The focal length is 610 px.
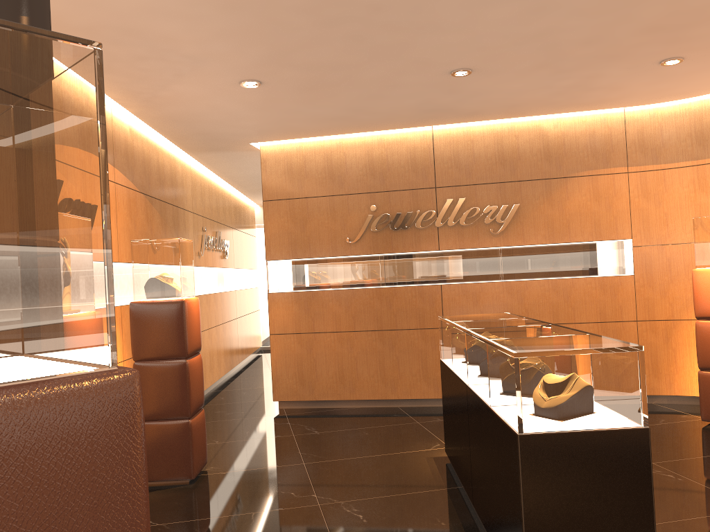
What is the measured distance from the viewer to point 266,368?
36.8 feet

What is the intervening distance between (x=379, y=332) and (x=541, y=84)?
333 centimetres

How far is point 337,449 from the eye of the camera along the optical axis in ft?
18.8

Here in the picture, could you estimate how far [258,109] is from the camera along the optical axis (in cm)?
609

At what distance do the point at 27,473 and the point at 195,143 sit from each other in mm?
7043

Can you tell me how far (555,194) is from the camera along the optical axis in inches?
277

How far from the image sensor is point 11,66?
2.79 feet

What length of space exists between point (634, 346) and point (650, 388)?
458cm

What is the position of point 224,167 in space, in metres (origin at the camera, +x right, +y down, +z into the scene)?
(-1.93, -1.46, 9.15)

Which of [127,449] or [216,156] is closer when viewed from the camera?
[127,449]

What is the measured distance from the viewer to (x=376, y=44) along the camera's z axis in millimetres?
4543

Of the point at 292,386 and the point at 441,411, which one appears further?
the point at 292,386

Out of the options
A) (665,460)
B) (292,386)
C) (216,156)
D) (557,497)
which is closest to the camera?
(557,497)

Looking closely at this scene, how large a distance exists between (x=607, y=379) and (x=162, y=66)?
387 centimetres

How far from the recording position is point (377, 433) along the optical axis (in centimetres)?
621

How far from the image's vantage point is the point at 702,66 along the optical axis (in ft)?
18.0

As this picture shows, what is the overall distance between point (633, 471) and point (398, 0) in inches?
116

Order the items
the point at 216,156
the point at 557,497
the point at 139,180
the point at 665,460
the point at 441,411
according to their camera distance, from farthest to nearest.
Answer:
the point at 216,156 > the point at 441,411 > the point at 139,180 > the point at 665,460 > the point at 557,497

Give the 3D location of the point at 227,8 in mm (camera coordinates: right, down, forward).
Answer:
(-788, -1595, 3808)

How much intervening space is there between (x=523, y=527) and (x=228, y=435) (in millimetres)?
4266

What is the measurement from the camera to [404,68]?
5.10 metres

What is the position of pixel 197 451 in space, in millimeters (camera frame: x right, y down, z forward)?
(-1293, 1521, 5041)

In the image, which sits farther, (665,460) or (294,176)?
(294,176)
